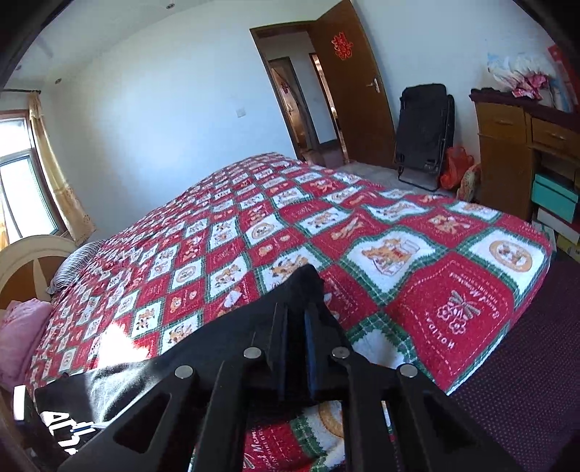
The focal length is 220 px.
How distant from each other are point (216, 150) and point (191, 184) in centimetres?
46.4

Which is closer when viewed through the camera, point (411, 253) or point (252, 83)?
point (411, 253)

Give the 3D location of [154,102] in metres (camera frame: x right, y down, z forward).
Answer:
(-1.478, -1.573, 1.655)

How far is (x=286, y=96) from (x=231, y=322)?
4.346 meters

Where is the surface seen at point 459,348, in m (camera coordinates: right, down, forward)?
(0.107, 0.063, 0.102)

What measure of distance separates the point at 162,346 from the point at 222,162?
232.6 centimetres

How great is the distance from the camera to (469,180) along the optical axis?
100.8 cm

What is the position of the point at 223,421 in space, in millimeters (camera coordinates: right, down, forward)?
(-19, 47, 46)

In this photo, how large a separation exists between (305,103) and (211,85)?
2.287 m

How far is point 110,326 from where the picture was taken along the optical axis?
366mm

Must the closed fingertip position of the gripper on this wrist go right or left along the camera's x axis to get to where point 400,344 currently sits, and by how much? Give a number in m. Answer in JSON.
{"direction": "right", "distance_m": 0.069}

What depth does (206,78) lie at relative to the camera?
1.737 metres

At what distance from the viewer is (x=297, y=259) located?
0.302m

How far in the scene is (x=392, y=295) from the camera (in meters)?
0.160

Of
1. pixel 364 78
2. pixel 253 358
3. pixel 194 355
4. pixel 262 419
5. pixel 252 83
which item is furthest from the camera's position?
pixel 252 83

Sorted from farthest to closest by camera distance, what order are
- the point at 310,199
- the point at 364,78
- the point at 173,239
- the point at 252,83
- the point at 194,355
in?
the point at 252,83 > the point at 364,78 > the point at 173,239 > the point at 310,199 > the point at 194,355

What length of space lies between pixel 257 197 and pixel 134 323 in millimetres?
501

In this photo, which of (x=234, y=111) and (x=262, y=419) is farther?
(x=234, y=111)

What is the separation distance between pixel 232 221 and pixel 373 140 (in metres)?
2.312

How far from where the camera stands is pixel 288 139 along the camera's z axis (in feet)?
7.739

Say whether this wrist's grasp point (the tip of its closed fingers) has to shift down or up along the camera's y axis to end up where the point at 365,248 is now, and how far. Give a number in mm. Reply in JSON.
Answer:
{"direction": "up", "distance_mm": 38}

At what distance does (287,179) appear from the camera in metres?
0.726

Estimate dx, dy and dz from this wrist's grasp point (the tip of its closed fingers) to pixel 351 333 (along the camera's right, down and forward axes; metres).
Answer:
(0.042, 0.024, 0.022)

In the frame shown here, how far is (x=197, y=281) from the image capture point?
0.399 meters

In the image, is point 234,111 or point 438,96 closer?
point 438,96

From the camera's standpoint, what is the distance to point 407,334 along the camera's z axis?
125mm

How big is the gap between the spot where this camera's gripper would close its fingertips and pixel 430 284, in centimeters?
10.8
